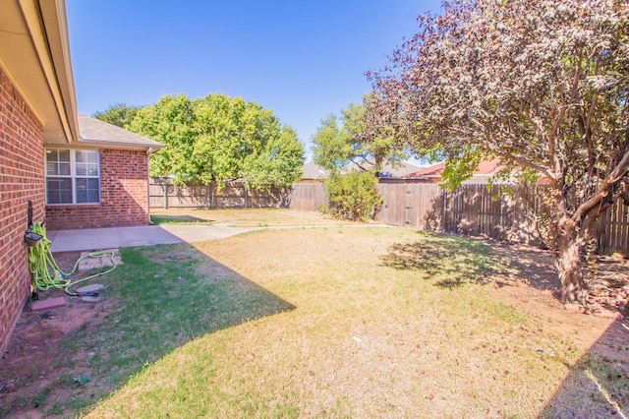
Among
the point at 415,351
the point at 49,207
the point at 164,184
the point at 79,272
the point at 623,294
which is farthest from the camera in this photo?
the point at 164,184

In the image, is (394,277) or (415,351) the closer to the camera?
(415,351)

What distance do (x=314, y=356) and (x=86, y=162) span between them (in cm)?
1061

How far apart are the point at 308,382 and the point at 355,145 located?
25045 millimetres

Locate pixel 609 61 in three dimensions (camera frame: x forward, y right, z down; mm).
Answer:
(3508, 3074, -1539)

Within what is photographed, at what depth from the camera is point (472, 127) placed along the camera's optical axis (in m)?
4.25

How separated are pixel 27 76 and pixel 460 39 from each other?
4786 millimetres

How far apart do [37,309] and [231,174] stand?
62.5ft

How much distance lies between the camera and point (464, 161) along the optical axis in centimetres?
600

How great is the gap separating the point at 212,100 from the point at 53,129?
17212mm

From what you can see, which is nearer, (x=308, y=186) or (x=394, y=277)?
(x=394, y=277)

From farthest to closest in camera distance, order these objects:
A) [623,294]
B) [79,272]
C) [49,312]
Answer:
[79,272] > [623,294] > [49,312]

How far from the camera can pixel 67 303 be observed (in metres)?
4.22

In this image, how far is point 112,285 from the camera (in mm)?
4930

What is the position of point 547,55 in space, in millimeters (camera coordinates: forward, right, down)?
(3119, 2160, -1423)

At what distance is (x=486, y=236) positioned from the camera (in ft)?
34.0

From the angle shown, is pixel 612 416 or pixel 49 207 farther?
pixel 49 207

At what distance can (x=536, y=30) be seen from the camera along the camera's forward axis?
321 cm

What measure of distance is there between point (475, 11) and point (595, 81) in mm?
1602

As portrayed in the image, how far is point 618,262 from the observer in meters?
7.07

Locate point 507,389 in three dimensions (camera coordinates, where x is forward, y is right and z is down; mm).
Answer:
(2545, 1458, 1354)

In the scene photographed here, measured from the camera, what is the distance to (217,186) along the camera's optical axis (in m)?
22.0

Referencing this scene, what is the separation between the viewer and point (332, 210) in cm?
1658
